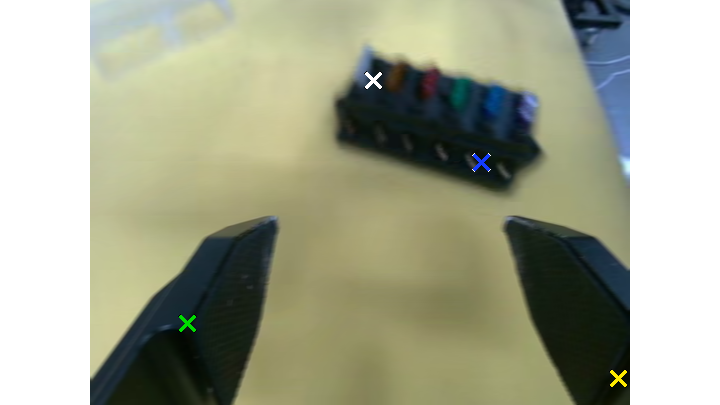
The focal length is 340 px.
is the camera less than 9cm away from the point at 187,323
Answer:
Yes.
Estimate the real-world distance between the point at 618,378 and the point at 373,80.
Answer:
15.6cm.
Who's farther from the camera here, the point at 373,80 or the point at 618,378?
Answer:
The point at 373,80.
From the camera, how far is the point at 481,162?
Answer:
17.1cm.
